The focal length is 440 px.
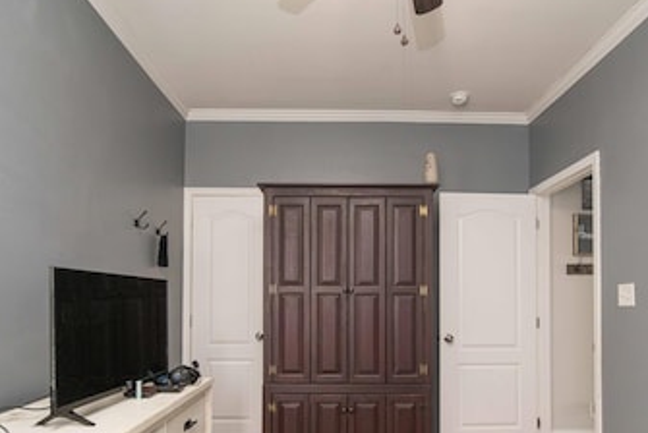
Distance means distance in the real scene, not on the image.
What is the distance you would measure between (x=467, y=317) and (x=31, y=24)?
124 inches

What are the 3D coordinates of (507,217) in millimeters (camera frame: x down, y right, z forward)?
(47, 1504, 3592)

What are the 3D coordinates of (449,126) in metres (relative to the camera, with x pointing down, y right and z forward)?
(-0.69, 1.06, 3.82)

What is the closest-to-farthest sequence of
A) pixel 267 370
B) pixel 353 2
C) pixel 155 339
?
pixel 155 339, pixel 353 2, pixel 267 370

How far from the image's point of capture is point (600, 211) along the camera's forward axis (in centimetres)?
262

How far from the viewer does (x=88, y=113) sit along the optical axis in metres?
2.33

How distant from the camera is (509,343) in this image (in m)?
3.36

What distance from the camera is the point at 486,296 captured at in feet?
11.3

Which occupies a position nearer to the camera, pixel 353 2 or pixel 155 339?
pixel 155 339

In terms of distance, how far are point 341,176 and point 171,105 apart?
4.60 feet

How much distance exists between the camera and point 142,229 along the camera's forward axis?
2.96 metres

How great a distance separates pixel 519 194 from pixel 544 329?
44.3 inches

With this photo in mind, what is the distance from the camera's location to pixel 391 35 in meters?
2.78

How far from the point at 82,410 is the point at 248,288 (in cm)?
211

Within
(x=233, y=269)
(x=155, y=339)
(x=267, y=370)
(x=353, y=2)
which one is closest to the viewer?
(x=155, y=339)

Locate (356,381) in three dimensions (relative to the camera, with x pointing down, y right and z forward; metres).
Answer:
(1.17, 0.24, 2.92)

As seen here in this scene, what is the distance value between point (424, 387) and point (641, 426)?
4.09 feet

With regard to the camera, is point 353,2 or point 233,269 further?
point 233,269

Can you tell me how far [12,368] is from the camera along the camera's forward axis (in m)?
1.61

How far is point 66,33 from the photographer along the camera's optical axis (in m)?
2.20

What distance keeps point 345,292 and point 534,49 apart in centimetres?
192

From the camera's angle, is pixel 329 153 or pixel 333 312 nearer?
pixel 333 312

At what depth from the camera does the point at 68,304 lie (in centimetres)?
145
